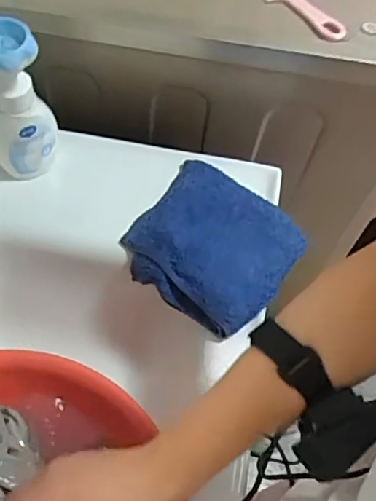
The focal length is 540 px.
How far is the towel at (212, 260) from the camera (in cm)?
64.6
